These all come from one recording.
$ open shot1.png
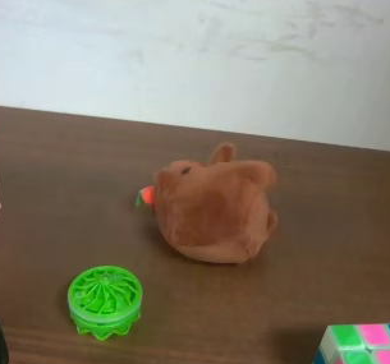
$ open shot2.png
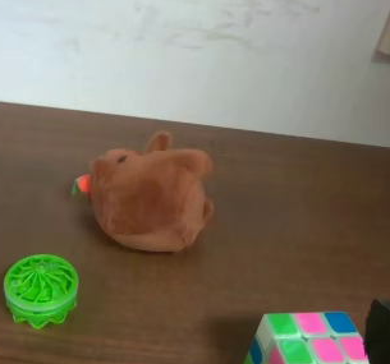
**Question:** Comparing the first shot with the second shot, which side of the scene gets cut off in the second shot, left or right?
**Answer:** left

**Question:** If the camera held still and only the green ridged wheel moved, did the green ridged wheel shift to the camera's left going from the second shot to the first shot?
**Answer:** no

